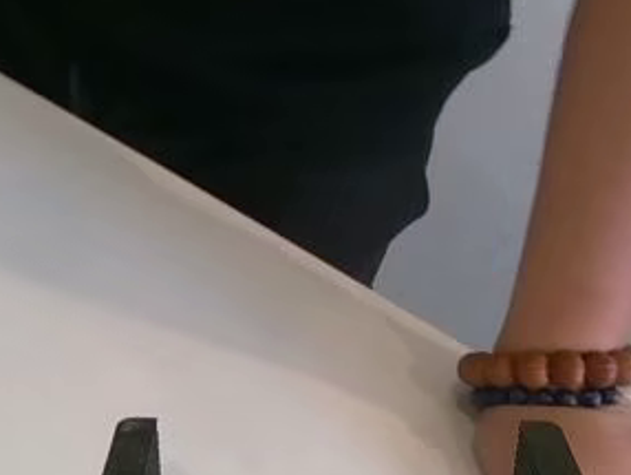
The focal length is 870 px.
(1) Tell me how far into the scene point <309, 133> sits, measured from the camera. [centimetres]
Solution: 49.2 centimetres
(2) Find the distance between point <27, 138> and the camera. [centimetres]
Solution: 41.4 centimetres
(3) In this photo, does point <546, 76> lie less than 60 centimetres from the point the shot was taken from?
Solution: no
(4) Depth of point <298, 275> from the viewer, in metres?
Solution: 0.416 metres
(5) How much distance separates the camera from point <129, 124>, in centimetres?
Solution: 50.9 centimetres
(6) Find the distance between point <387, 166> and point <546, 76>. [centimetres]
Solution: 75.3 centimetres
